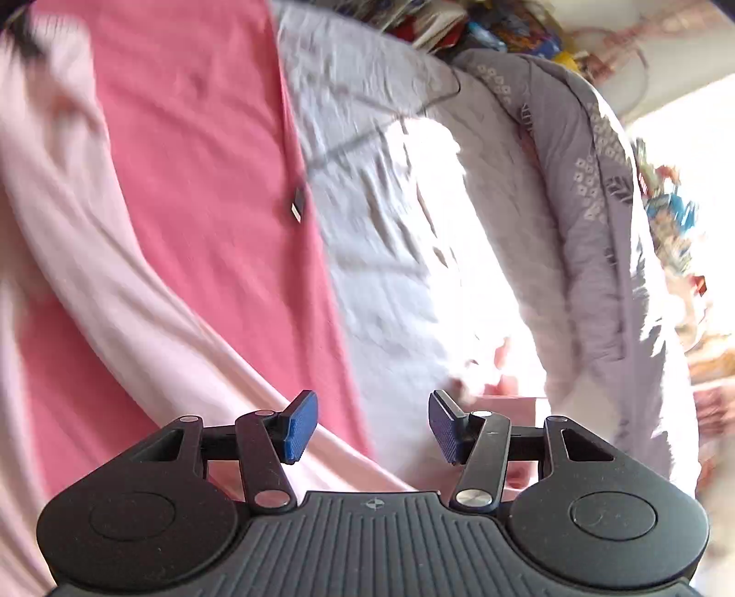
Who's closer to the camera, the grey sheet seen at column 390, row 230 or the trouser leg seen at column 115, row 285? Tell me briefly.
Should be the trouser leg.
The trouser leg seen at column 115, row 285 is how far from the grey sheet seen at column 390, row 230? Tell me briefly.
Roughly 26.0 centimetres in a straight line.
What depth would a depth sensor at the camera report for point column 550, row 336? Tell me briefly.
I'd estimate 50.7 centimetres.
Would you say point column 600, row 174 lies more than 89 centimetres from where the camera is? Reply YES or NO.
NO
In this picture, how far from the camera is point column 122, row 391? Tell me briefly.
The camera is 16.5 centimetres from point column 122, row 391.
Let me check the distance from point column 285, row 314 to point column 132, row 315. Tell me briefly.
~12.0 centimetres
From where this photo was taken, how far away is point column 132, row 315? Tell me briefly.
Looks like 14.2 centimetres.
